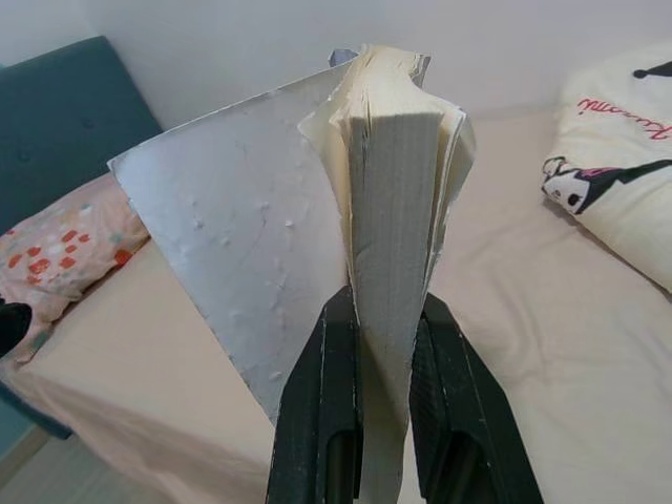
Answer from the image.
I need to know: is pixel (478, 433) nearer the camera than pixel (101, 201) is?
Answer:
Yes.
10 centimeters: is pixel (384, 100) farther than that from the camera?
Answer:
No.
How far into the scene is pixel (467, 134), counting from the camera, in centimeters? A rough figure will do.
Answer:
Around 7 centimeters.
I'd like the distance from the camera to pixel (632, 379). Report lengths in centimeters. A rough figure will do.
Answer:
Around 41 centimeters.
i need the depth for pixel (607, 335)
Report lengths in centimeters. A rough figure will do.
Answer:
Around 45 centimeters.
Tell me the distance between the camera and pixel (605, 120). Report lengths in centimeters. A rough figure will do.
Answer:
Around 66 centimeters.
What is the distance between pixel (478, 433) and pixel (605, 120), measured point to point, in centimeters? A rough figure will do.
Answer:
Around 75 centimeters.
